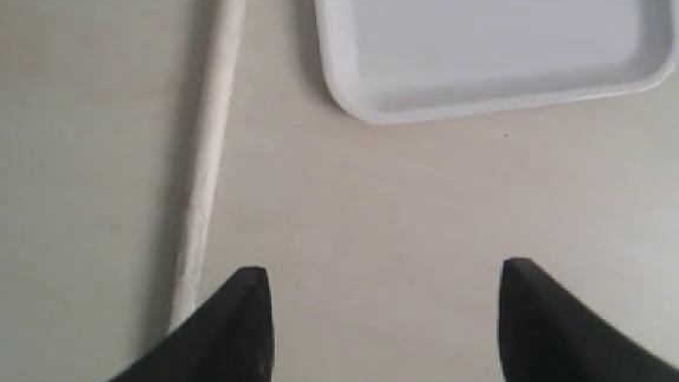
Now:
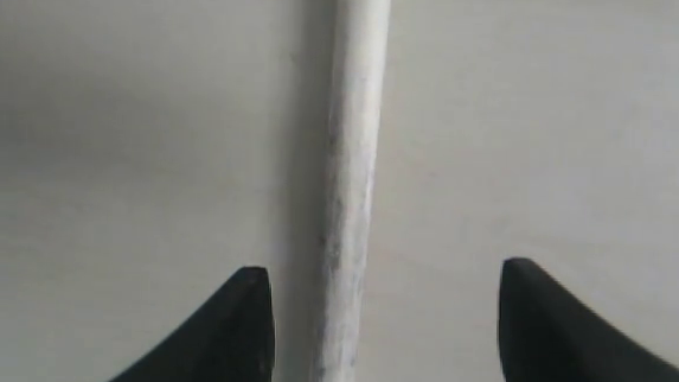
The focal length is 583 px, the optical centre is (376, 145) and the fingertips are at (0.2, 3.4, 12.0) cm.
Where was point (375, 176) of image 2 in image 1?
[209, 222]
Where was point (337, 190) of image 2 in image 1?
[186, 228]
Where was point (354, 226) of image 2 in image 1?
[195, 250]
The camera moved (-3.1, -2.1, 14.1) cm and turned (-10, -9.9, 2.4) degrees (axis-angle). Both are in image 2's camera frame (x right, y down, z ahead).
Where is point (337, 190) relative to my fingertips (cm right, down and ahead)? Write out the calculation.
Match in image 1: (186, 228)
Lens distortion: small
Without the rotation = (186, 228) rotated by (10, 9.9, -2.4) degrees = (295, 130)
Shift in y = 130 − 190 = -60 px
Pixels from centre = 130 − 145 = -15 px
Depth = (focal length × move down − pixels from centre × move ahead) / shift = (583 × (-2.1) − (-15) × 14.1) / (-60) = (-1224.3 − (-211.5)) / (-60) = -1012.8 / (-60) = 16.9 cm
Right of the camera = (x − centre x) × depth / focal length = (337 − 376) × 16.9 / 583 = -1.1 cm
Down from the camera = (y − centre y) × depth / focal length = (190 − 145) × 16.9 / 583 = 1.3 cm
Offset = (right, down, depth) − fingertips = (-1.1, 1.3, 16.9) − (0.2, 3.4, 12.0) = (-1.3, -2.1, 4.9) cm
Between the fingers? no
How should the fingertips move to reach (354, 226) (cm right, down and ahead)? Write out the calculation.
Match in image 1: (195, 250)
Lens distortion: small
Without the rotation = (195, 250) rotated by (10, 9.9, -2.4) degrees = (305, 150)
Shift in y = 150 − 226 = -76 px
Pixels from centre = 150 − 145 = 5 px
Depth = (focal length × move down − pixels from centre × move ahead) / shift = (583 × (-2.1) − 5 × 14.1) / (-76) = (-1224.3 − 70.5) / (-76) = -1294.8 / (-76) = 17.0 cm
Right of the camera = (x − centre x) × depth / focal length = (354 − 376) × 17.0 / 583 = -0.6 cm
Down from the camera = (y − centre y) × depth / focal length = (226 − 145) × 17.0 / 583 = 2.4 cm
Offset = (right, down, depth) − fingertips = (-0.6, 2.4, 17.0) − (0.2, 3.4, 12.0) = (-0.8, -1.0, 5.0) cm
Between the fingers? no
